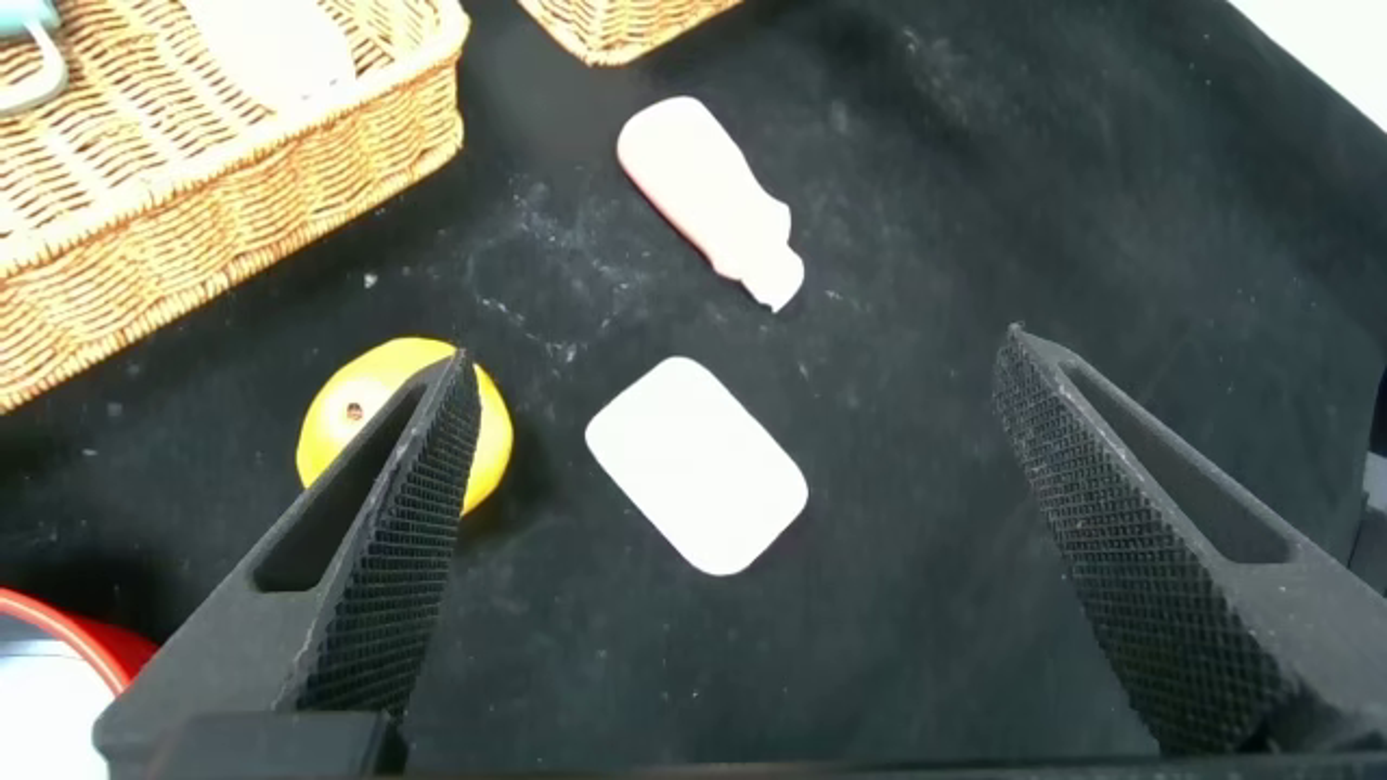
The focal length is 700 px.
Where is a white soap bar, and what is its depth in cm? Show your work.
Pixel: (685, 451)
Edges: (629, 390), (770, 544)
Span in the image = sqrt((770 - 629)**2 + (544 - 390)**2) = 209 px
True span ~ 8.7 cm
Distance from the camera = focal length * true span / span in the image = 700 * 8.7 / 209 = 29.1 cm
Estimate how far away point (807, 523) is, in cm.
30.8
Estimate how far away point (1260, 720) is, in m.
0.067
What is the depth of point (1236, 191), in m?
0.490
